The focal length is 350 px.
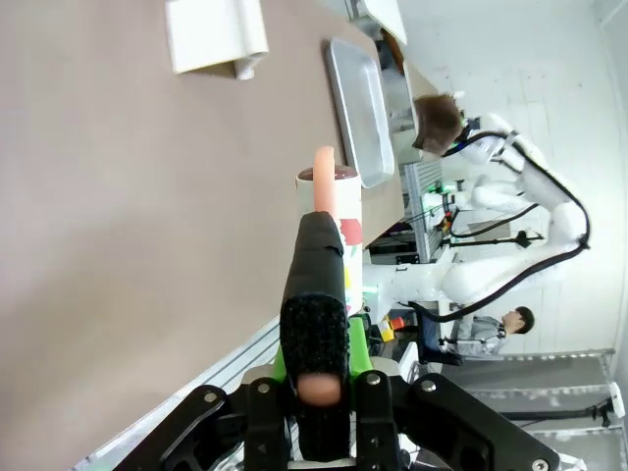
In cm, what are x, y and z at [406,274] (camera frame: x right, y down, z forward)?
(25.3, 6.0, 102.0)

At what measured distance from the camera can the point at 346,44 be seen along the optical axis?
76.9 centimetres

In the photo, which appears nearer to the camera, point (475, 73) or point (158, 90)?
point (158, 90)

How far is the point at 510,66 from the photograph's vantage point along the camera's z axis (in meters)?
3.014

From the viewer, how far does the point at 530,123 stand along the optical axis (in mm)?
3089

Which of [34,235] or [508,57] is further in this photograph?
[508,57]

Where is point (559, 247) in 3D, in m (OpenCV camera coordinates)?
(0.623, -0.016, 0.780)

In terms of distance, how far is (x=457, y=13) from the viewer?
3104 mm

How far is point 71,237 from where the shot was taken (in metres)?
0.262

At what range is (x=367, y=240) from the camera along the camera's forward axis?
86.4cm

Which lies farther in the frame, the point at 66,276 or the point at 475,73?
the point at 475,73

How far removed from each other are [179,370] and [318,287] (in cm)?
32.9

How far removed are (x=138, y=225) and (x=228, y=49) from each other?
228mm

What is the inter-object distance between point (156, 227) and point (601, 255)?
4141mm

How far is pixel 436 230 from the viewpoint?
2453 mm

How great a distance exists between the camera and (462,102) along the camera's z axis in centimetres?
343.1

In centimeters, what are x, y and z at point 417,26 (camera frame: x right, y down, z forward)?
(111.6, -263.5, 340.8)

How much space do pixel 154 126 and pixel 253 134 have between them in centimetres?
17.5

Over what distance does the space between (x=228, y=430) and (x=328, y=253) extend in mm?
68

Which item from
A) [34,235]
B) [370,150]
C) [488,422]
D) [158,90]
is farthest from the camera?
[370,150]

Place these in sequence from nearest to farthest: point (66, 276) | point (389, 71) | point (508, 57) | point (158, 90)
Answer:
point (66, 276) → point (158, 90) → point (508, 57) → point (389, 71)

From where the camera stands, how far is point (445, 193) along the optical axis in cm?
227.1

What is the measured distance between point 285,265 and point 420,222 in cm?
184.8
